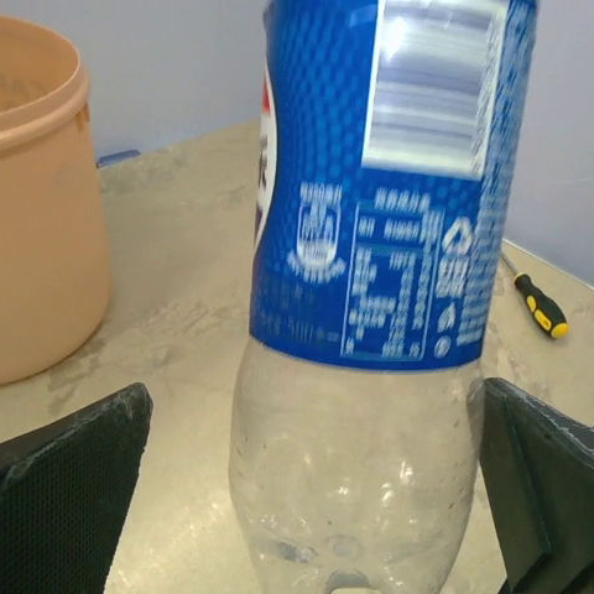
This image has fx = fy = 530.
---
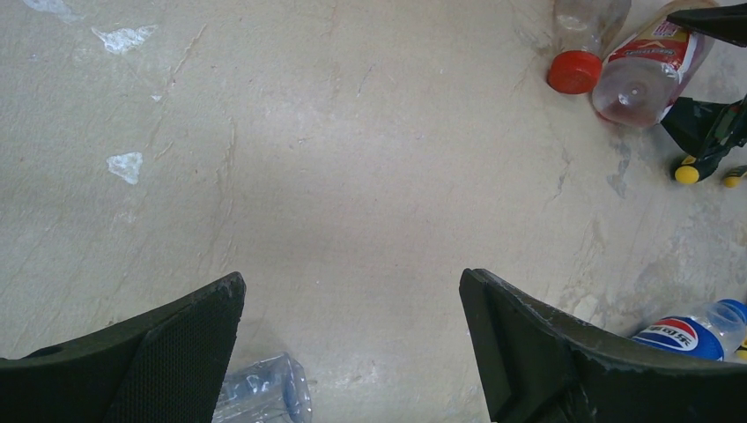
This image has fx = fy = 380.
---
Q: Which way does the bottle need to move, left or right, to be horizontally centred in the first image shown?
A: Left.
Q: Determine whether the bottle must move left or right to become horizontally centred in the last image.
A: Left.
